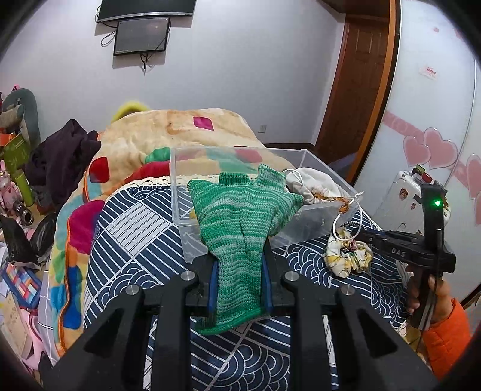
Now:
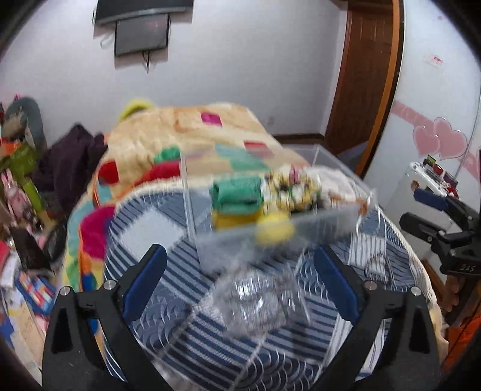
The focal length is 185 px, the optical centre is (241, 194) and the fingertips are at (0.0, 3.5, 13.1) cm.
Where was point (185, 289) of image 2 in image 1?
[168, 279]
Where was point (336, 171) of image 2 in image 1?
[322, 172]
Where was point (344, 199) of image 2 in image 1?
[326, 196]
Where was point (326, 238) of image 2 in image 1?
[310, 236]
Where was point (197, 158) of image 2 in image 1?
[187, 159]
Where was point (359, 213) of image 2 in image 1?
[340, 210]
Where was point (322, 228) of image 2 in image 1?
[306, 226]
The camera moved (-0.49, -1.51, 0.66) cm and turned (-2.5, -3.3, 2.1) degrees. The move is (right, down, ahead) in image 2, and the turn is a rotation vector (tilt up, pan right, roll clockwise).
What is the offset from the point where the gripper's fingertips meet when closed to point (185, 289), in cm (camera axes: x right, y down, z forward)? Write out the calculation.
In image 1: (168, 279)
Lens distortion: large, but it mostly cancels out here
With the camera's turn undone = (168, 279) rotated by (2.5, 3.3, -2.1) degrees = (184, 270)
Disparity in y = 270 - 289 = -19 px
Pixels from centre = 270 - 194 = 76 px
Depth = (focal length × move down - pixels from centre × move ahead) / disparity = (185 × (-1.51) - 76 × 0.66) / (-19) = (-279.35 - 50.16) / (-19) = -329.51 / (-19) = 17.3 cm
Right of the camera ≈ -5.9 cm
Down from the camera ≈ 10.1 cm
From the fingertips = (right, down, depth) - fingertips = (-5.9, 10.1, 17.3) - (0.0, 3.5, 13.1) = (-5.9, 6.6, 4.2) cm
Would the fingertips close on that exact spot? no
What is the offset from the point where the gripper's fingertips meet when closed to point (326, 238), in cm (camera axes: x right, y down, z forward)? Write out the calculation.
In image 1: (310, 236)
Lens distortion: too large to triangulate
Depth by eye ≈ 23.5 cm
Right of the camera ≈ 11.9 cm
Down from the camera ≈ 6.1 cm
From the fingertips = (right, down, depth) - fingertips = (11.9, 6.1, 23.5) - (0.0, 3.5, 13.1) = (11.9, 2.6, 10.4) cm
Would the fingertips close on that exact spot? no
